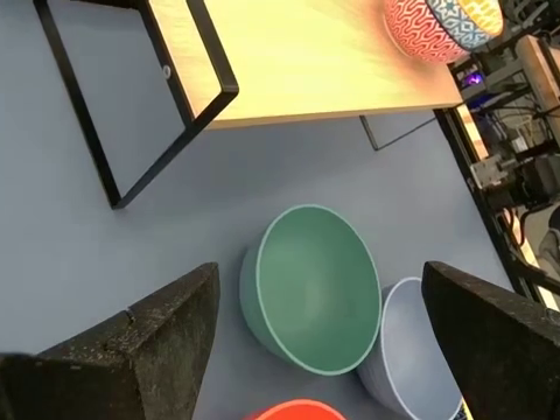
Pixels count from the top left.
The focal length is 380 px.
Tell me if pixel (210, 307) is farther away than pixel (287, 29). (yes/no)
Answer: No.
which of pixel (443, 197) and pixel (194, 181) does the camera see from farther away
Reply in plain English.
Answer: My answer is pixel (443, 197).
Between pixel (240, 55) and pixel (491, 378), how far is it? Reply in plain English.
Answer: Just about 222 mm.
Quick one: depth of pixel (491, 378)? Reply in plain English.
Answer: It's 75 mm away.
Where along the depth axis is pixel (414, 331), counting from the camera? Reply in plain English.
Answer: Somewhere near 463 mm.
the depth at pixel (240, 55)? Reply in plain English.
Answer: Roughly 240 mm from the viewpoint.
